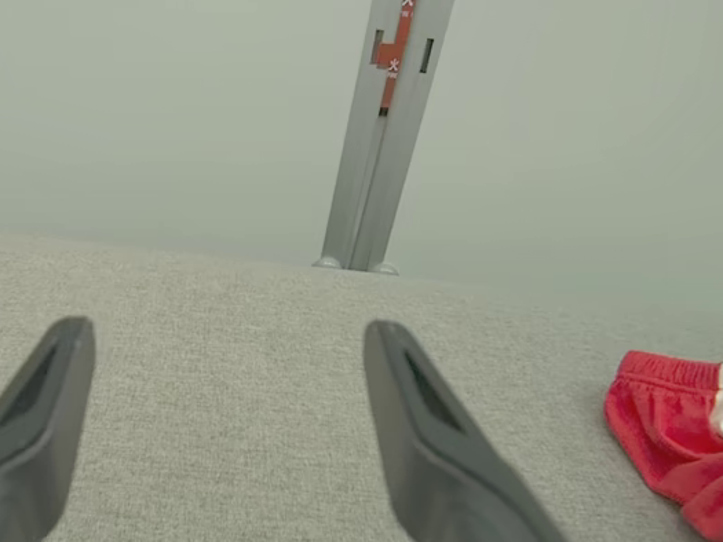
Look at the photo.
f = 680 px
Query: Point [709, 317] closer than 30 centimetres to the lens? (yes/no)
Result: No
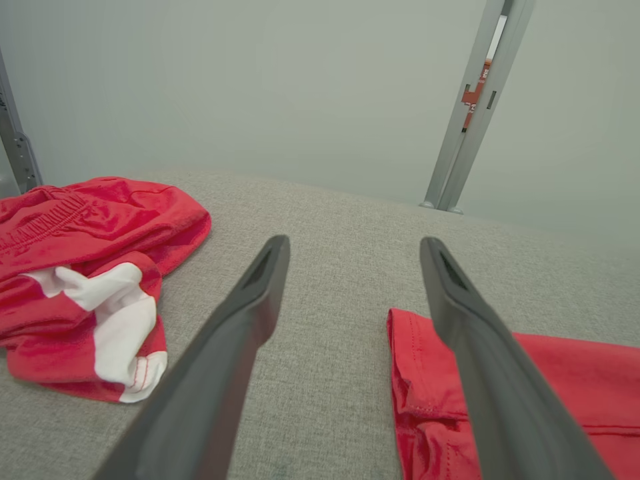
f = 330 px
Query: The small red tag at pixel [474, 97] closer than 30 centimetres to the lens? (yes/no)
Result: No
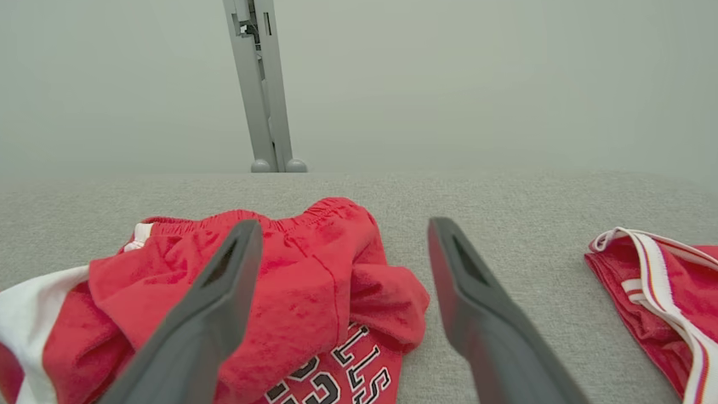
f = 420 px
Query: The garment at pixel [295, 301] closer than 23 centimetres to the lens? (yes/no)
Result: Yes
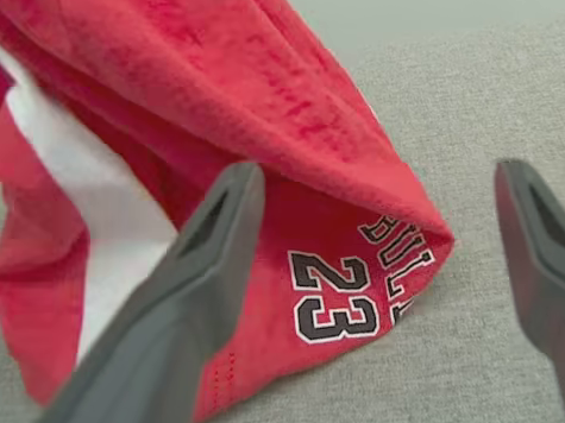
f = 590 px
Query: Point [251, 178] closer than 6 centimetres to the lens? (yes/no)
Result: No
